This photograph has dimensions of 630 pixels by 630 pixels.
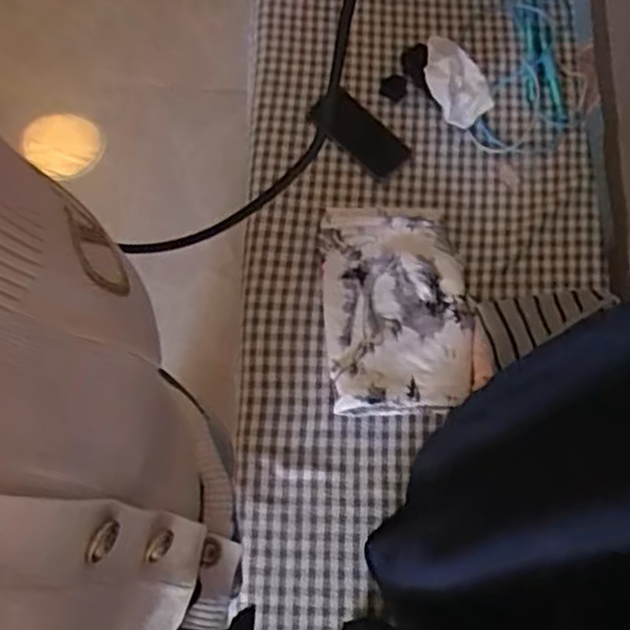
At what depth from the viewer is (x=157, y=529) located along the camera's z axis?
33.6 centimetres

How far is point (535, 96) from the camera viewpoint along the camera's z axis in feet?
4.021

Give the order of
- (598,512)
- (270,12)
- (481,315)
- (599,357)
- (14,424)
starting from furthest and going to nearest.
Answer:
1. (270,12)
2. (481,315)
3. (599,357)
4. (598,512)
5. (14,424)

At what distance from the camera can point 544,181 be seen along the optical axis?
1.167 metres

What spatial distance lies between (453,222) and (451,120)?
6.44 inches

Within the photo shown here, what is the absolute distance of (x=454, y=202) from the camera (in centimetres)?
115.3

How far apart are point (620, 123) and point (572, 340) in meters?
0.784

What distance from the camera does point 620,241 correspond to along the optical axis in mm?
1093

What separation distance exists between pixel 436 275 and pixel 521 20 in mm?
515

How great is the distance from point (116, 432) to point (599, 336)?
30.9cm

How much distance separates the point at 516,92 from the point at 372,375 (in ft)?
1.801

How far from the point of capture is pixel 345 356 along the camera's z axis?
102.4cm

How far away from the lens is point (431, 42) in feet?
4.000

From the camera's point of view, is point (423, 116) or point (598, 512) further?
point (423, 116)

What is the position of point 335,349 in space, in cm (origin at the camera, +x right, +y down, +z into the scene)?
(2.8, 4.8, 102.9)

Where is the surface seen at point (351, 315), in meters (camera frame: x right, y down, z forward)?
(0.051, 0.001, 1.053)

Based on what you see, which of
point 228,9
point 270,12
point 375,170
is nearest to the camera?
point 375,170

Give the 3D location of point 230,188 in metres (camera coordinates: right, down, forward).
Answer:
(-0.176, -0.262, 1.575)

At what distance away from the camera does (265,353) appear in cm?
104.3

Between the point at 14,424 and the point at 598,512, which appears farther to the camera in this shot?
the point at 598,512

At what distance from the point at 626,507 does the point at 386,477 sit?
0.608 m

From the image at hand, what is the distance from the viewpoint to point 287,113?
47.95 inches

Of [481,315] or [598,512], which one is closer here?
[598,512]
